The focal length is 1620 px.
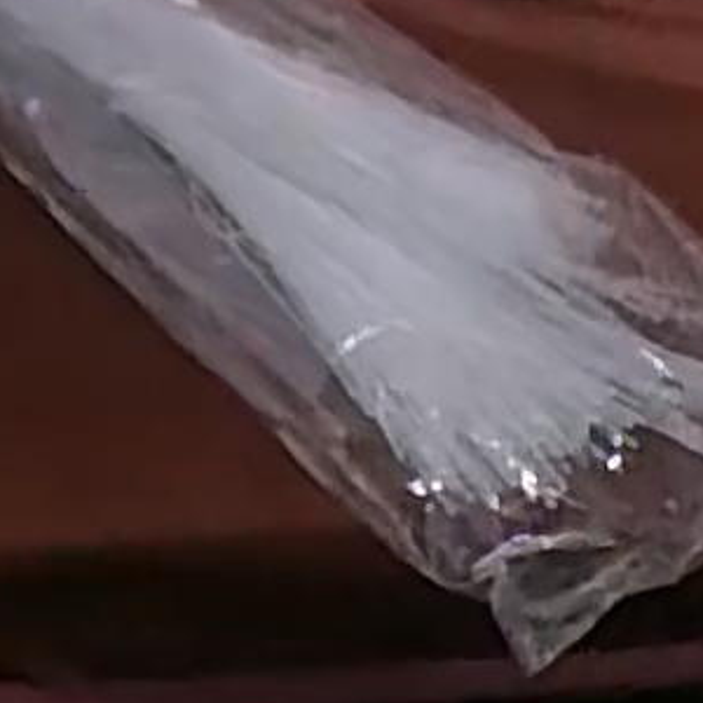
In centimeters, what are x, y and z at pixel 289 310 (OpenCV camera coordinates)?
(-1.7, -1.1, 43.5)

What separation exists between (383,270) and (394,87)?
0.079 meters

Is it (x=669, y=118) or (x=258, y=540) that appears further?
(x=669, y=118)

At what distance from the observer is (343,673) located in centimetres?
41.6

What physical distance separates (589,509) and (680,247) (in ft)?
0.342

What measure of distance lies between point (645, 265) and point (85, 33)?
0.630 feet

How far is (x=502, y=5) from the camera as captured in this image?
574mm

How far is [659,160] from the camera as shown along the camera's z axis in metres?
0.511

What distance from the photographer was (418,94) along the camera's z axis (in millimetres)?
487

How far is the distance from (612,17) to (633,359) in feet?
0.616

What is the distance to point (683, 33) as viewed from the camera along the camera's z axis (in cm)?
56.4

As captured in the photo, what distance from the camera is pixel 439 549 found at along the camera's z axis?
1.256 ft

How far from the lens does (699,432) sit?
399mm

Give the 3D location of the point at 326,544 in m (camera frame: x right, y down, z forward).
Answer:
(-0.006, 0.047, 0.394)

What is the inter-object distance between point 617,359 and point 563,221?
5.1cm

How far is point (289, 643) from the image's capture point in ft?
1.350

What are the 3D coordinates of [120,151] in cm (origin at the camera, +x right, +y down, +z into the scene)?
(-6.8, -5.9, 48.4)

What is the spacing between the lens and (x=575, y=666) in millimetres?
428

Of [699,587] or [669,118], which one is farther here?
[669,118]

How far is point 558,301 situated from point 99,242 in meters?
0.127
